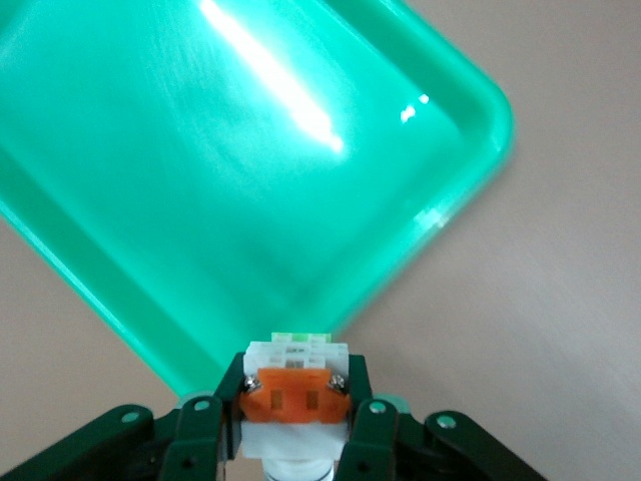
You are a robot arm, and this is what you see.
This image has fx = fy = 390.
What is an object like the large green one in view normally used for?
It is normally used for holding or carrying items.

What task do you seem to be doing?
The exact task isn't clear, but my gripper is positioned at a corner of an empty-looking green tray.

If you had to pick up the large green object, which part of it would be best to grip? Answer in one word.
Rim

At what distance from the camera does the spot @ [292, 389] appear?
12.4 cm.

